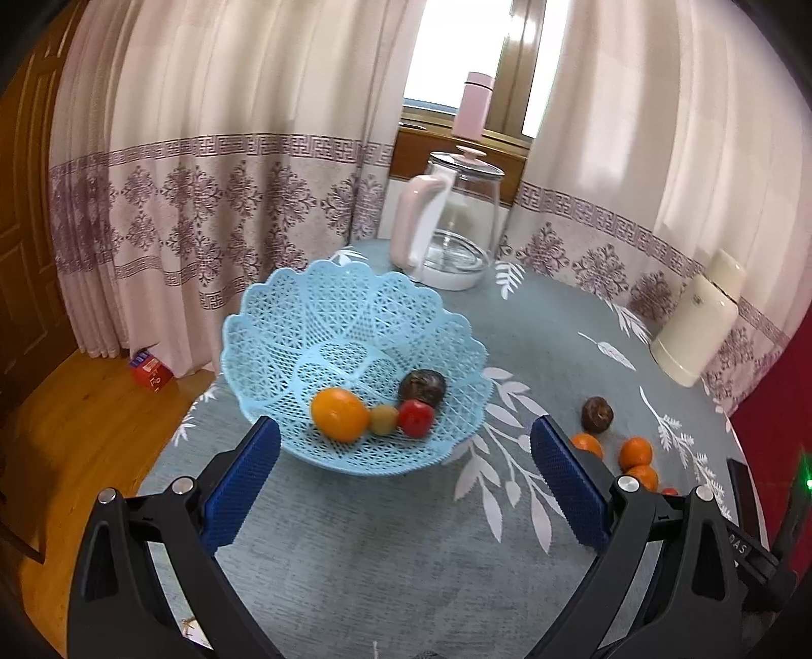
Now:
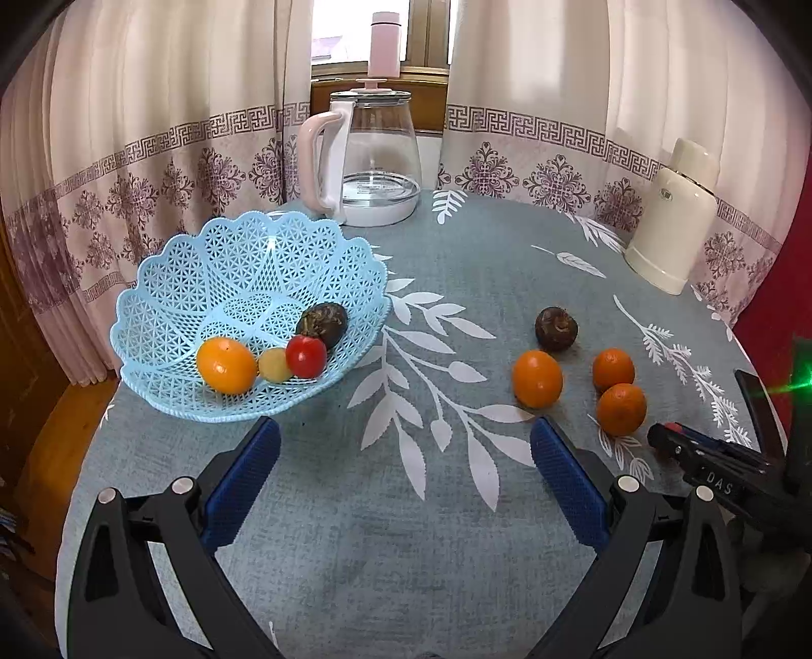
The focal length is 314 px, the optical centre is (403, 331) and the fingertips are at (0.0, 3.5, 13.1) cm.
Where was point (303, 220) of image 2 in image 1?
[406, 283]
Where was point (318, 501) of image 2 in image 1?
[423, 541]
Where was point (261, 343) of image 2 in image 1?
[361, 394]
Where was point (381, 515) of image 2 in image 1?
[471, 553]
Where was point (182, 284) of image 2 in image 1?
[281, 318]
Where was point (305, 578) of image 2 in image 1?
[411, 603]
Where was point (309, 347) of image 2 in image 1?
[424, 413]
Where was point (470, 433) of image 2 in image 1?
[533, 493]
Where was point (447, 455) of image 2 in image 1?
[517, 510]
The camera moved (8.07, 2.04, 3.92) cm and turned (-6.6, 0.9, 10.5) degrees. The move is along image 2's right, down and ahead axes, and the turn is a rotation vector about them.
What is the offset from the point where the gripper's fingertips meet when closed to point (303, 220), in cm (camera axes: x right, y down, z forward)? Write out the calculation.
Same point in image 1: (406, 283)
Lens distortion: too large to triangulate
Depth ≈ 27.6 cm
Right of the camera ≈ -9.5 cm
Down from the camera ≈ -10.6 cm
From the fingertips = (right, down, depth) - fingertips = (-9.5, -10.6, 27.6) - (0.0, 3.5, 13.1) = (-9.5, -14.1, 14.5) cm
Would closing now pinch that exact spot? no
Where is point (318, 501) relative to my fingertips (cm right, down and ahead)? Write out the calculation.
Same point in image 1: (423, 541)
Lens distortion: too large to triangulate
Depth ≈ 15.2 cm
Right of the camera ≈ -4.7 cm
Down from the camera ≈ 9.4 cm
From the fingertips = (right, down, depth) - fingertips = (-4.7, 9.4, 15.2) - (0.0, 3.5, 13.1) = (-4.7, 5.9, 2.1) cm
Would closing now pinch that exact spot? no
